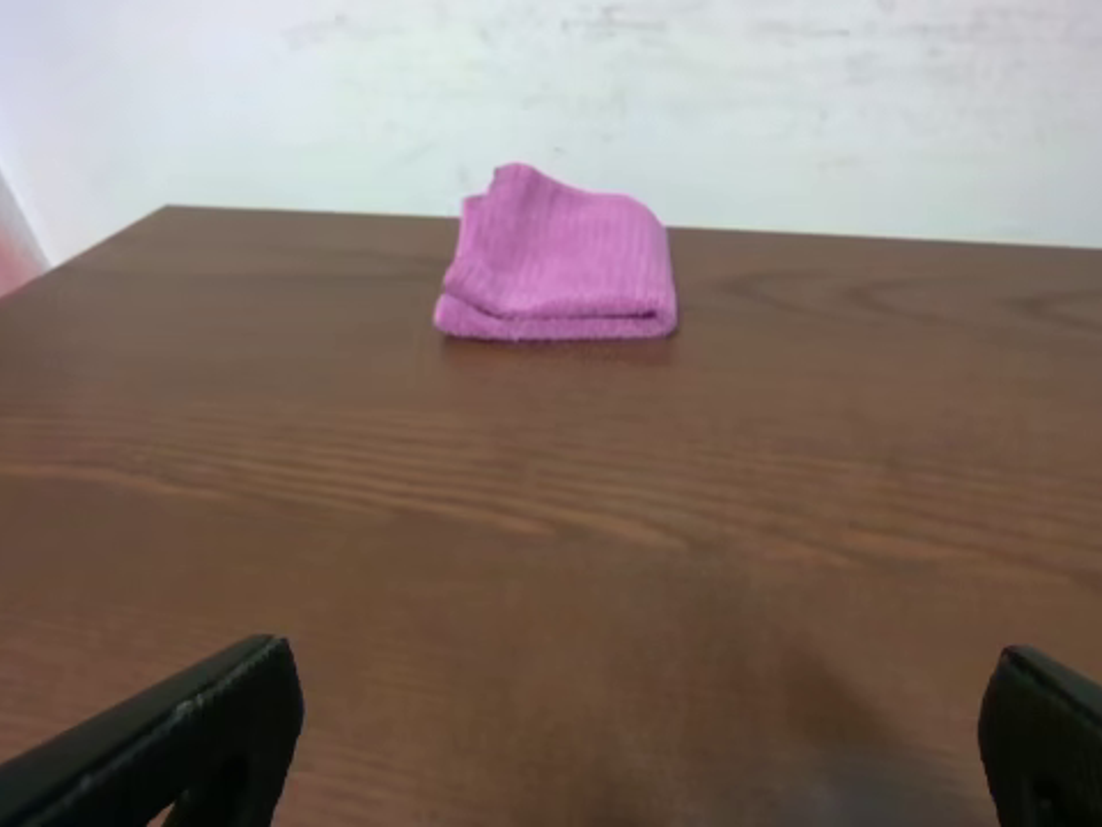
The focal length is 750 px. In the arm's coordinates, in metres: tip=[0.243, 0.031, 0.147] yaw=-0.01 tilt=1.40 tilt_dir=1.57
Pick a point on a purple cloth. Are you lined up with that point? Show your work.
Purple cloth: pixel (561, 267)
Where the gripper would land, going straight down: below the picture
Gap right in the picture ≈ -0.051 m
Gap up in the picture ≈ 0.391 m
Picture right, in the arm's axes = (cos(yaw), sin(yaw)) = (cos(-0.01), sin(-0.01)) = (1.000, -0.010)
Picture up, in the arm's axes = (-sin(yaw), cos(yaw)) = (0.010, 1.000)
Move = gap right × picture right + gap up × picture up = -0.051 × (1.000, -0.010) + 0.391 × (0.010, 1.000) = (-0.047, 0.392) m
Goal = tip + move = (0.243, 0.031) + (-0.047, 0.392) = (0.196, 0.423) m
Length of the move = √((-0.047)² + 0.392²) = 0.395 m
Lined up (within 0.02 m)? 0.395 ≥ 0.02, so no
